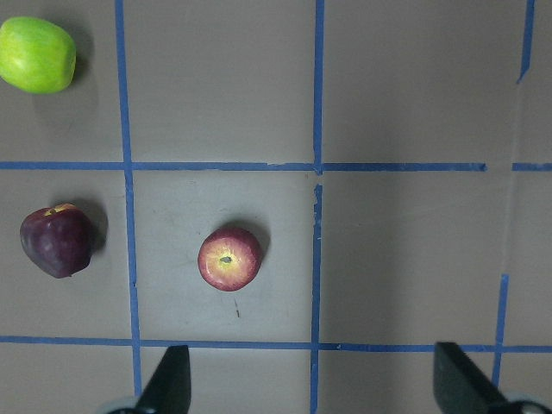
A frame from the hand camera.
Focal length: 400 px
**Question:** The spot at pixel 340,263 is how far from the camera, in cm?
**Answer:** 51.7 cm

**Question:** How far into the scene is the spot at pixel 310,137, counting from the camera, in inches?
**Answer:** 19.4 in

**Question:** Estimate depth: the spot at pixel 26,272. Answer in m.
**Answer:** 0.534 m

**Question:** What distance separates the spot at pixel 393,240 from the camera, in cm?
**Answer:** 50.9 cm

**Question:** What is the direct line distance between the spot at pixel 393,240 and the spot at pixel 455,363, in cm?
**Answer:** 39.3 cm

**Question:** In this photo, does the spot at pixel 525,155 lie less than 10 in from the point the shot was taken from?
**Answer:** no

